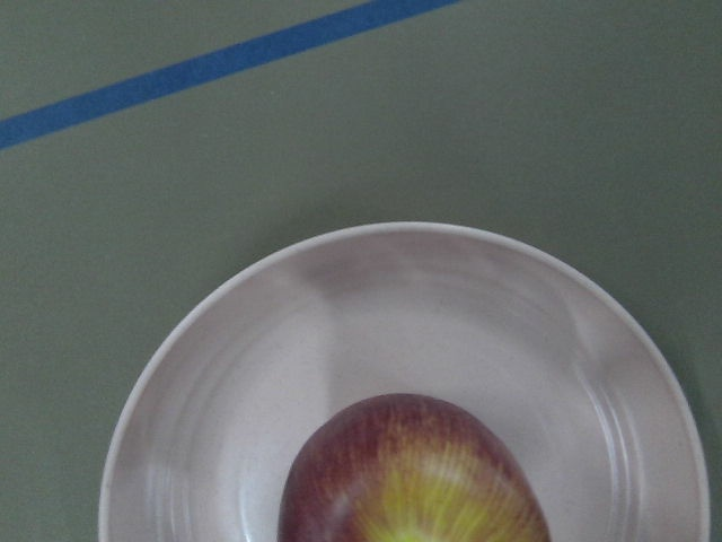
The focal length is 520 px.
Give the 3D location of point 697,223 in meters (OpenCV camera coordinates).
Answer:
(0.127, -0.019, 0.197)

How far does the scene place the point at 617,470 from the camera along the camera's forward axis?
7.27 inches

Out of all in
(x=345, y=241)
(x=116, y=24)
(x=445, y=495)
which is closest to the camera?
(x=445, y=495)

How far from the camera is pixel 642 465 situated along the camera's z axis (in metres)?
0.182

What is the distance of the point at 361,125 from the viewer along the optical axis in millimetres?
193

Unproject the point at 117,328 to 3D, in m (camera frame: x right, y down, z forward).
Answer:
(-0.089, 0.020, 0.192)

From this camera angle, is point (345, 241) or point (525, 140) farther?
point (525, 140)

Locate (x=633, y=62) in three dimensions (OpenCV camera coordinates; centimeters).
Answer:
(10.2, -7.9, 19.5)

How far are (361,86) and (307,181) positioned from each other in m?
0.040

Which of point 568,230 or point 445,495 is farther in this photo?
point 568,230

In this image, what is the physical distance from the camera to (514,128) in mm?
194

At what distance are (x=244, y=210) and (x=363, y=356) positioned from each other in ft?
0.225

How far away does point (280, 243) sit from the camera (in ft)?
0.634

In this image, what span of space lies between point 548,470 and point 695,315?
0.264 feet

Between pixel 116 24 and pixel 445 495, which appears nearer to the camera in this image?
pixel 445 495

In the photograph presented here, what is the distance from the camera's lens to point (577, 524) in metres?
0.187

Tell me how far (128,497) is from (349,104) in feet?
0.510

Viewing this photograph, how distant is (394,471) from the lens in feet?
0.421

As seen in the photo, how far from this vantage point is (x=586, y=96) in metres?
0.195

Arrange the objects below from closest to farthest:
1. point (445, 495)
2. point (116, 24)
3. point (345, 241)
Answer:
point (445, 495), point (345, 241), point (116, 24)

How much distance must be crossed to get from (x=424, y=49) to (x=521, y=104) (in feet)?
0.135

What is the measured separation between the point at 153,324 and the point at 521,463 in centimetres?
14.3

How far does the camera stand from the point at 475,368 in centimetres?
18.7
